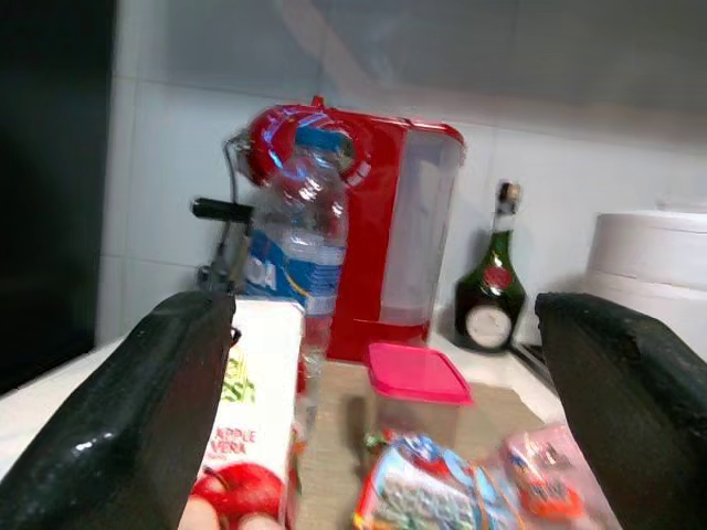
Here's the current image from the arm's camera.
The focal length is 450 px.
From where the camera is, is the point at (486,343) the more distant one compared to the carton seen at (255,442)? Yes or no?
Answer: Yes.
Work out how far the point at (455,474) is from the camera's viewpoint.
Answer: Around 23.1 cm.
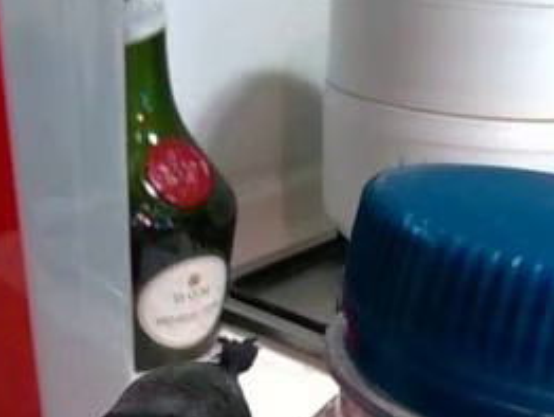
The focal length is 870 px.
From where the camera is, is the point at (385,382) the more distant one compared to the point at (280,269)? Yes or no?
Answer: No.
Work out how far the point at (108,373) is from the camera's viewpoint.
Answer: Around 27.9 cm.
